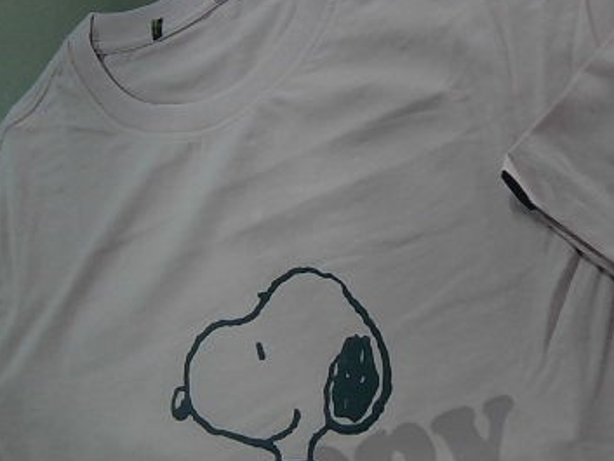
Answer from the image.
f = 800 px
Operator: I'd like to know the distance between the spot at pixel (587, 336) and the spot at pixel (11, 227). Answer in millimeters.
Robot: 349 millimeters
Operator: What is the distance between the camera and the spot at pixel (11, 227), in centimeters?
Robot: 49.8 centimeters
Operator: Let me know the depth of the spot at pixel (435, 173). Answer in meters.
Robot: 0.341 meters
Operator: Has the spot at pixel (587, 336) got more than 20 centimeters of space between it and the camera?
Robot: Yes
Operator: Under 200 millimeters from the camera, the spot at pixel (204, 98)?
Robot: No
